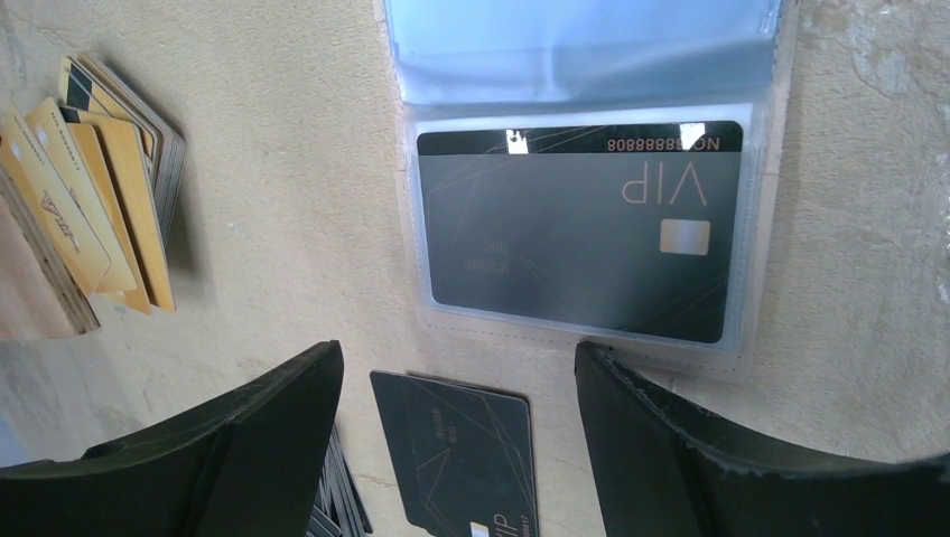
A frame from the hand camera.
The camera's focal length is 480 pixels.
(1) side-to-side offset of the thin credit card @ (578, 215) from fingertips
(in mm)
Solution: right by 33 mm
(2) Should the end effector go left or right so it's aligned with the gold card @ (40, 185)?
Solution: left
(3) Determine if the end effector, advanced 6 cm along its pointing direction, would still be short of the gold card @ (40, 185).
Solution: yes
